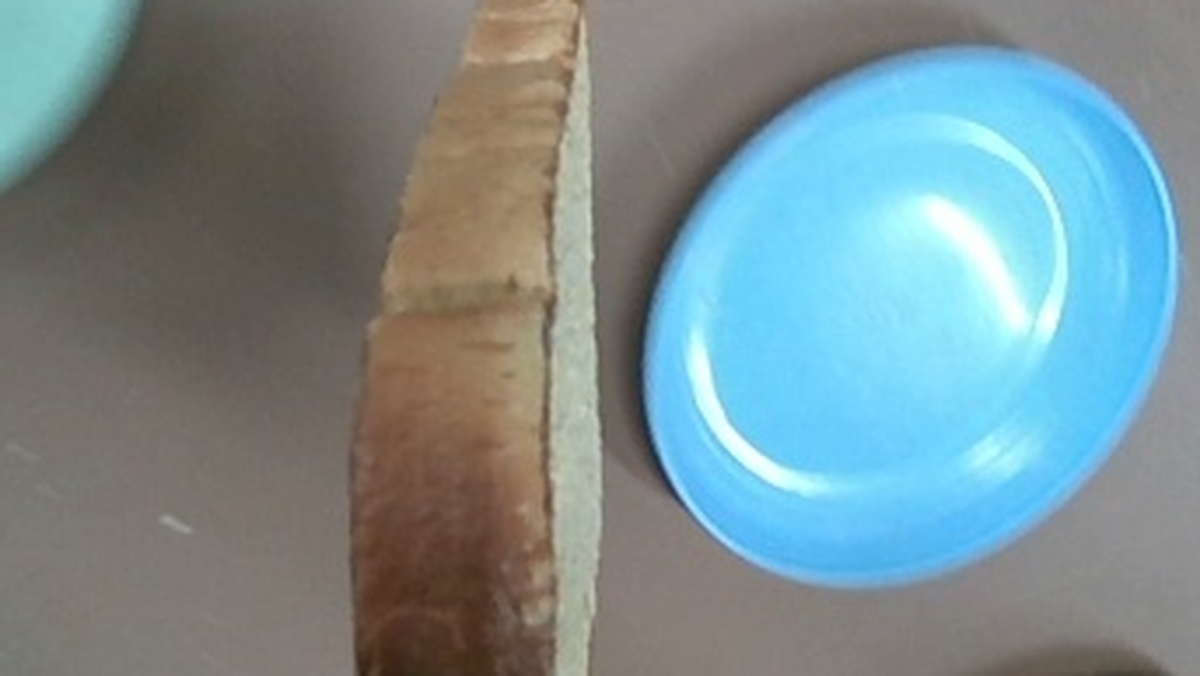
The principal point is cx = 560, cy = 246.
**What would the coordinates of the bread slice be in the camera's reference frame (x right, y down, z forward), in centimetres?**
(-0.7, 1.9, 11.5)

